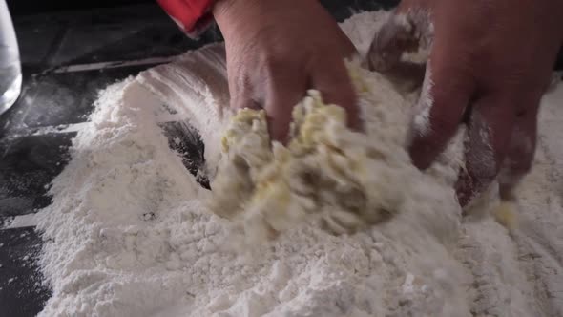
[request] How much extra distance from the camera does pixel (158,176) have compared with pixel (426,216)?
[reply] Depth difference is 9.7 cm.
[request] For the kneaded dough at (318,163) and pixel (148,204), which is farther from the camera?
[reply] Pixel (148,204) is more distant.
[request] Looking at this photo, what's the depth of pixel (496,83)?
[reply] Roughly 47.5 cm.
